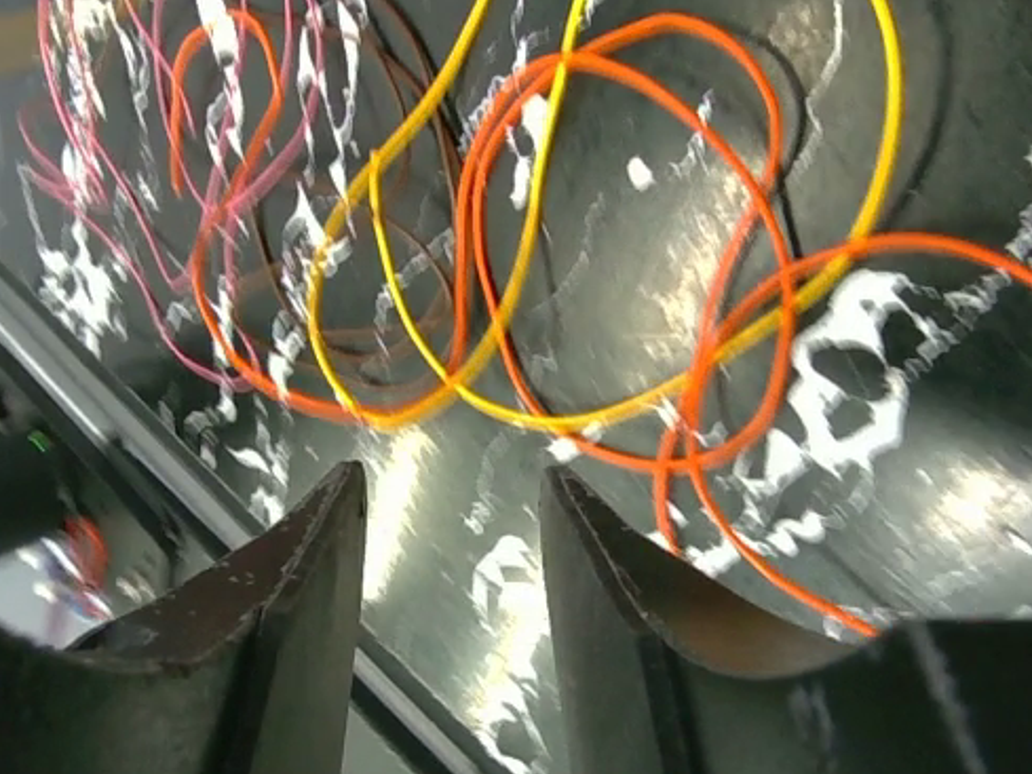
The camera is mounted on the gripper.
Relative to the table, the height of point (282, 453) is 0.0 cm.
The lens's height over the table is 17.3 cm.
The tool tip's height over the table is 7.1 cm.
